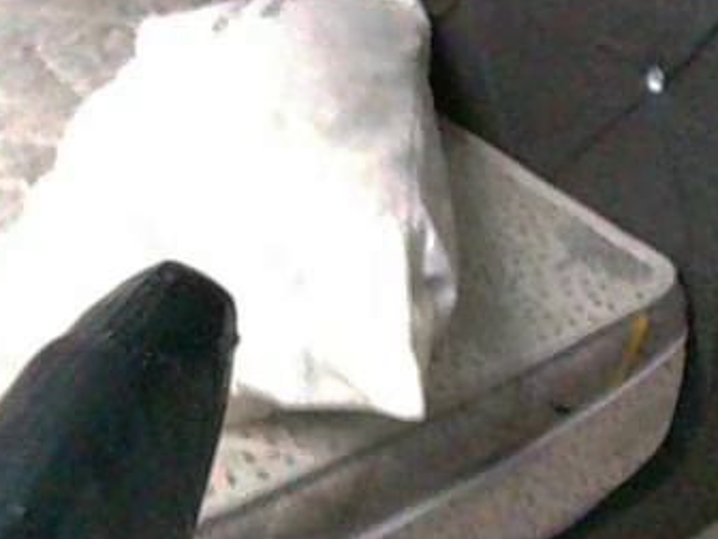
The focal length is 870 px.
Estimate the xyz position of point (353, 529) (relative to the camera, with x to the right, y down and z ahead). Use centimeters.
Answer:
(-0.3, 17.6, 59.4)

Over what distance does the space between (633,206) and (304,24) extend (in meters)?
0.336

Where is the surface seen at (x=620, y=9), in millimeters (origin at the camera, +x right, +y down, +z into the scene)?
(222, -220, 724)

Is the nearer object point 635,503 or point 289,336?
point 289,336

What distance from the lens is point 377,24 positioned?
81.4 centimetres

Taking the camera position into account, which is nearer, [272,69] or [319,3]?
[272,69]

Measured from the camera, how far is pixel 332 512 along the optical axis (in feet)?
1.904

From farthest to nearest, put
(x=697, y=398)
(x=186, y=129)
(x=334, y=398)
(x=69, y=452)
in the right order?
(x=697, y=398) > (x=186, y=129) > (x=334, y=398) > (x=69, y=452)

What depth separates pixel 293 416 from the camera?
61.3cm

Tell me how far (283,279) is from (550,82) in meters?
0.407

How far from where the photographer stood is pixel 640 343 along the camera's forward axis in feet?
2.318

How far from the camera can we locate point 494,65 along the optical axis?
34.92 inches

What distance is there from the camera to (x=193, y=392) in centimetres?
8.8

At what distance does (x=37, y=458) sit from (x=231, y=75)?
65.1 centimetres

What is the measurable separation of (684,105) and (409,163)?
10.06 inches

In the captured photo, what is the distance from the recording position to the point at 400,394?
0.506 m

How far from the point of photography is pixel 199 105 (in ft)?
2.173

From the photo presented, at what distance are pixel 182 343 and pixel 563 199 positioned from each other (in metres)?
0.787

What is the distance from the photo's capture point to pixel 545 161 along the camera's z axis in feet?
2.832

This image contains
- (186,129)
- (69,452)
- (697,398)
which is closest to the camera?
(69,452)

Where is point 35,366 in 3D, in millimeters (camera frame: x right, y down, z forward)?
(-28, 8, 78)

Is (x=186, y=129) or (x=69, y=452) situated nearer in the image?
(x=69, y=452)

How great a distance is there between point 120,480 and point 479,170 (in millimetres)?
823
